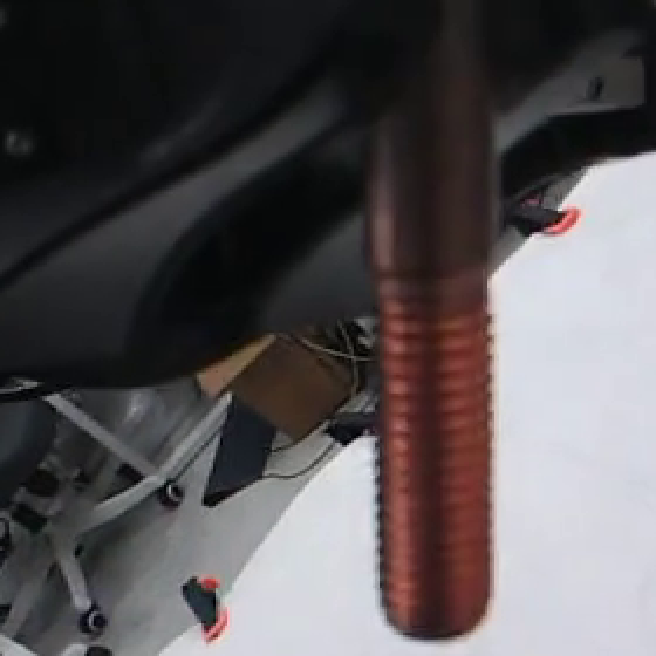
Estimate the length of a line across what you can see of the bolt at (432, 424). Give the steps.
True span ≈ 4.5 cm
Opposite edges: (432, 52), (432, 638)
Apparent span = 638 - 52 = 586 px
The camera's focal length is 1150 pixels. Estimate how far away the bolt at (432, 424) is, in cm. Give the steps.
Distance from the camera = focal length × true span / apparent span = 1150 × 4.5 / 586 = 8.8 cm
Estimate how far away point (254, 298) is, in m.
0.123
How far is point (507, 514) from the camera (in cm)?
52.2
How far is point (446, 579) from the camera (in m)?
0.095
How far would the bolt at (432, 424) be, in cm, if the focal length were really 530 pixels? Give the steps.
Distance from the camera = focal length × true span / apparent span = 530 × 4.5 / 586 = 4.1 cm
